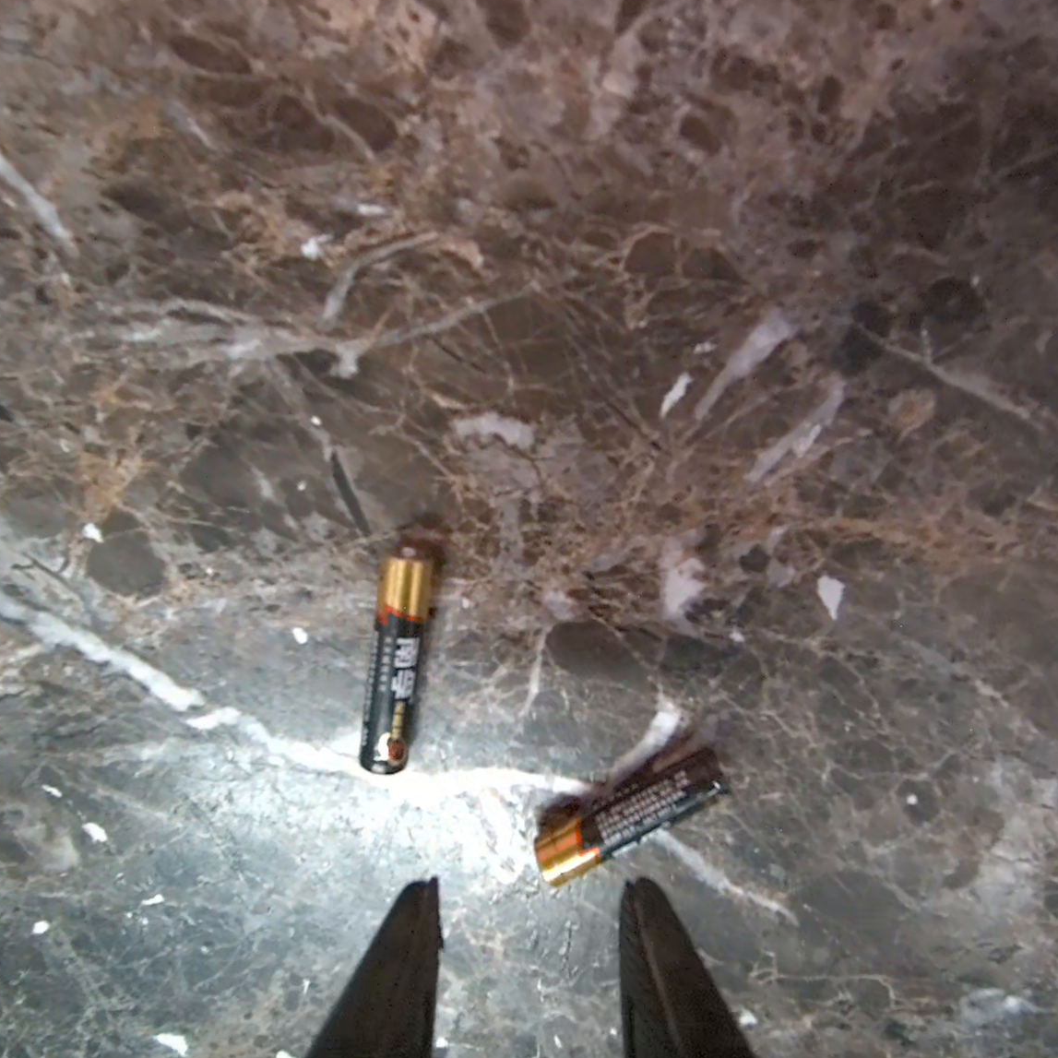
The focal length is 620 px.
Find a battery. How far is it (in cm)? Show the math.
Location: (658, 799)
Edges: (538, 864), (718, 764)
Size in the image = sqrt((718 - 538)^2 + (864 - 764)^2) = 206 px
True size ≈ 4.2 cm
Depth = focal length * true size / size in the image = 620 * 4.2 / 206 = 12.6 cm
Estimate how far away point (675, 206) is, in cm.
11.4
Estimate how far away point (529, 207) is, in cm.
11.5
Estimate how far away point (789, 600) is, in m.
0.127
